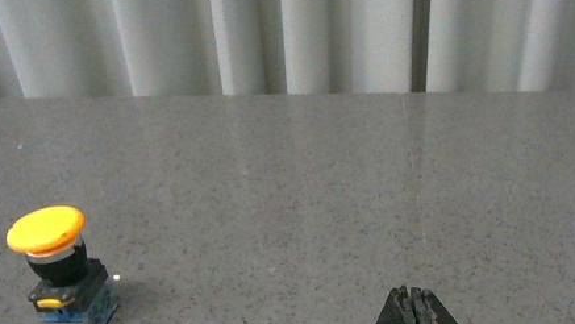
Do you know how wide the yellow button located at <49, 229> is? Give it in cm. around 3.7 cm
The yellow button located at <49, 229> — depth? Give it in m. around 0.289 m
